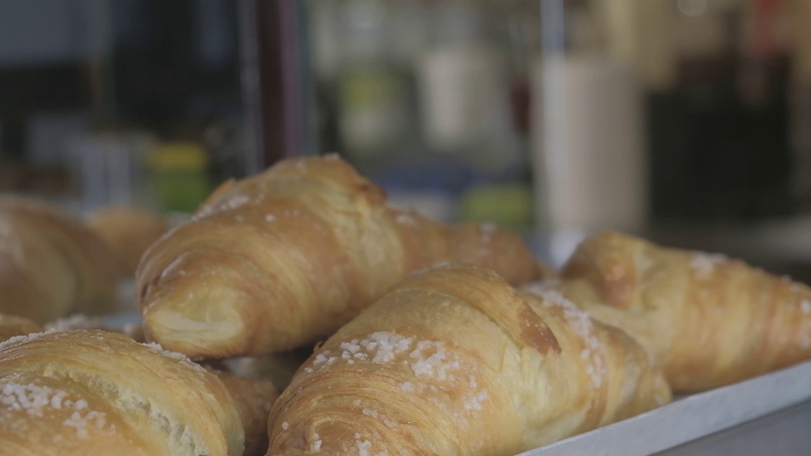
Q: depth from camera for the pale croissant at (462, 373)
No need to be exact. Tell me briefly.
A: 423 mm or so.
